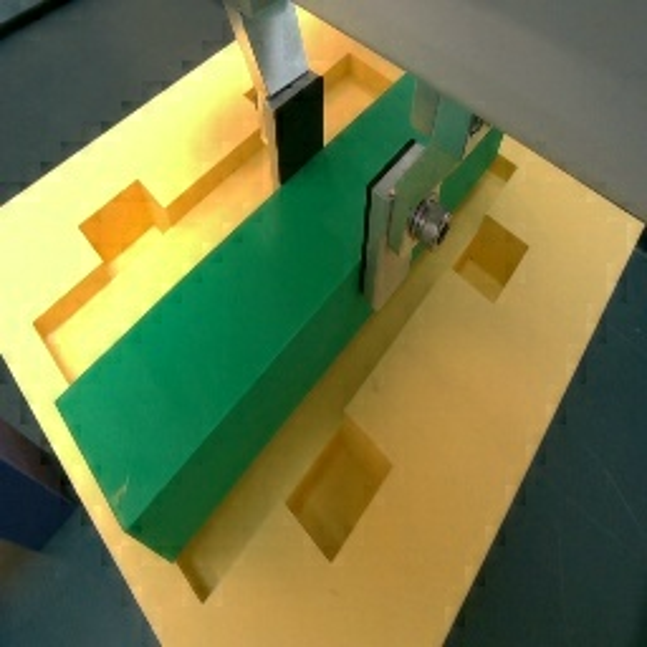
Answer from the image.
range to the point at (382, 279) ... 12.5 cm
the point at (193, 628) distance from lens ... 11.8 cm
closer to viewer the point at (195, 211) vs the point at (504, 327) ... the point at (504, 327)
